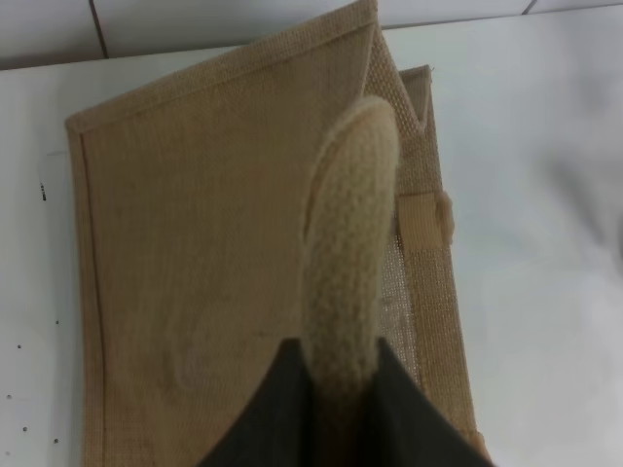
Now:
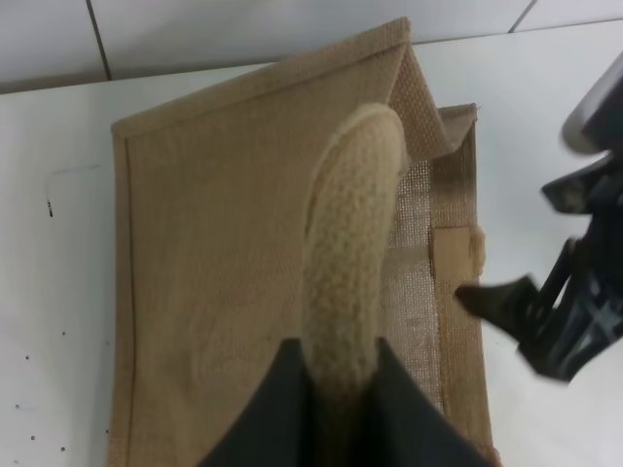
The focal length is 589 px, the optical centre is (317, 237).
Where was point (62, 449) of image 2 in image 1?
[55, 441]
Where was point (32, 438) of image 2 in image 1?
[24, 429]
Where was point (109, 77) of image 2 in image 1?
[105, 54]
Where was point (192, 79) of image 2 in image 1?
[189, 58]
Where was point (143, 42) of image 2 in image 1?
[138, 18]
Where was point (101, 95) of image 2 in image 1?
[94, 74]
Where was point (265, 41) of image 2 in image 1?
[266, 18]
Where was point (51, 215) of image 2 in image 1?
[44, 199]
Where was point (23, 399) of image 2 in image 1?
[14, 390]
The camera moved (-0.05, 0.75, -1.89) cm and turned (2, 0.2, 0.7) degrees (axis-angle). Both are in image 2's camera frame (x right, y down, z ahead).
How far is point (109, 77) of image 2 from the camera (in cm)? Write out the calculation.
In image 1: (105, 54)
Lens distortion: small
Without the rotation = (105, 54) rotated by (-2, -0.2, -0.7) degrees = (103, 79)
Disparity in x = 103 - 109 = -6 px, too small to triangulate
Depth: about 52.4 cm
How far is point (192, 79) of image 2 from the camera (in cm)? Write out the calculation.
In image 1: (189, 58)
Lens distortion: small
Without the rotation = (189, 58) rotated by (-2, -0.2, -0.7) degrees = (186, 82)
Disparity in x = 186 - 192 = -6 px, too small to triangulate
Depth: about 52.3 cm
